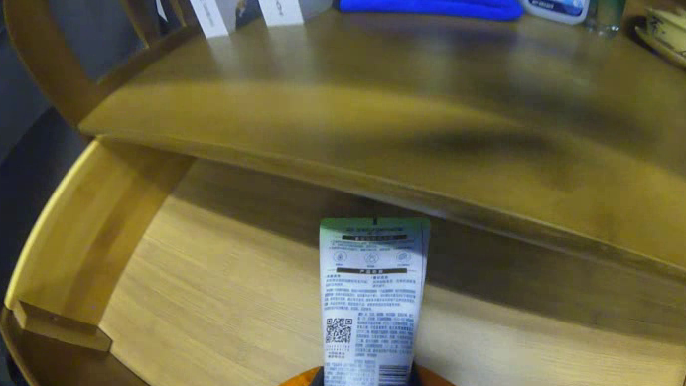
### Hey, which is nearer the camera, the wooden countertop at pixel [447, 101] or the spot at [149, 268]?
The wooden countertop at pixel [447, 101]

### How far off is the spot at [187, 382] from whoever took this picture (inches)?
6.6 inches

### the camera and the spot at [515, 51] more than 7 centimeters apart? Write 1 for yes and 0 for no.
1

